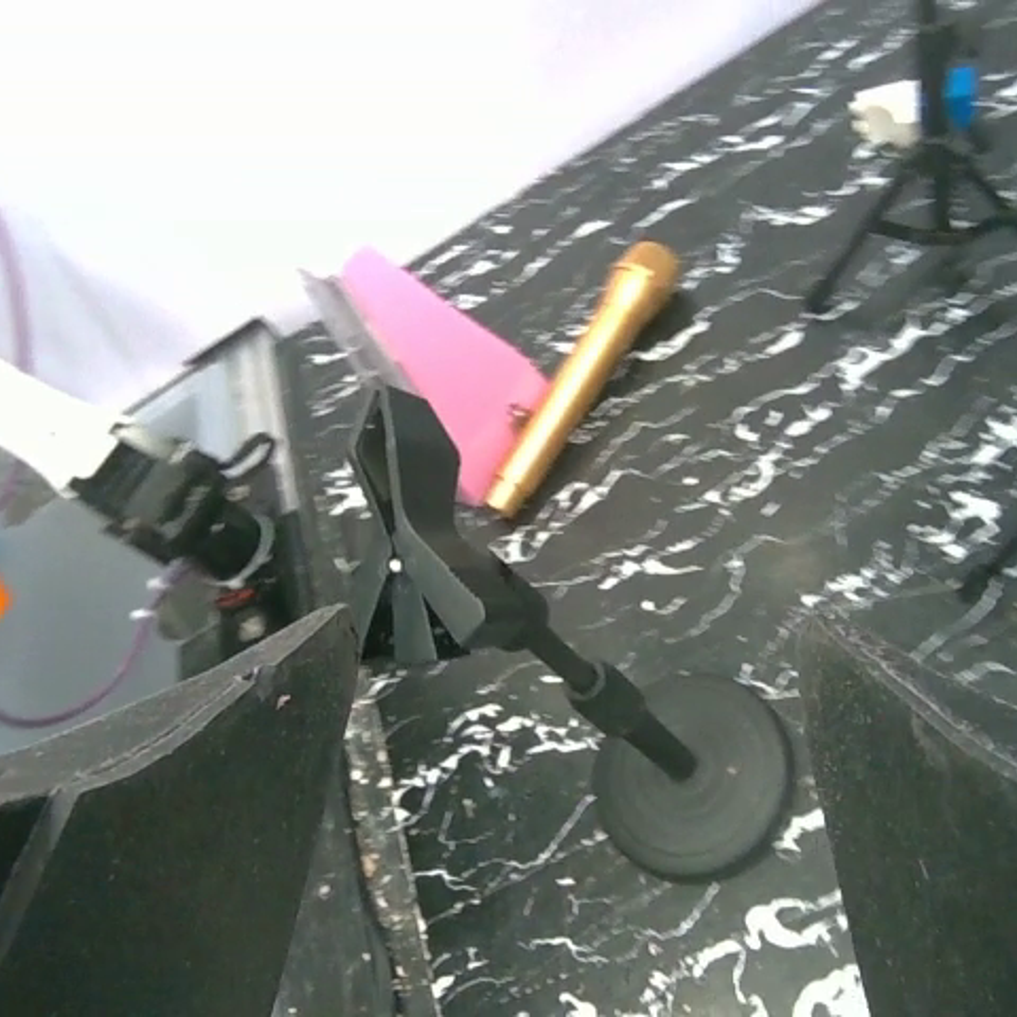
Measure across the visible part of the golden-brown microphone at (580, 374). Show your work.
Actual span ≈ 23.2 cm
Edge pixels: (491, 508), (665, 247)
Span in the image = √((665 − 491)² + (508 − 247)²) = 314 px
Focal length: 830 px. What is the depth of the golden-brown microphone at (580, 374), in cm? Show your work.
Distance from the camera = focal length × actual span ÷ span in the image = 830 × 23.2 ÷ 314 = 61.3 cm
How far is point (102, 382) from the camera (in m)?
0.861
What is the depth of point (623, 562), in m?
0.534
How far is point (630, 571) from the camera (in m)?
0.530
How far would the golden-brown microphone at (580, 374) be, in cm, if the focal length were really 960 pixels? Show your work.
Distance from the camera = focal length × actual span ÷ span in the image = 960 × 23.2 ÷ 314 = 70.9 cm
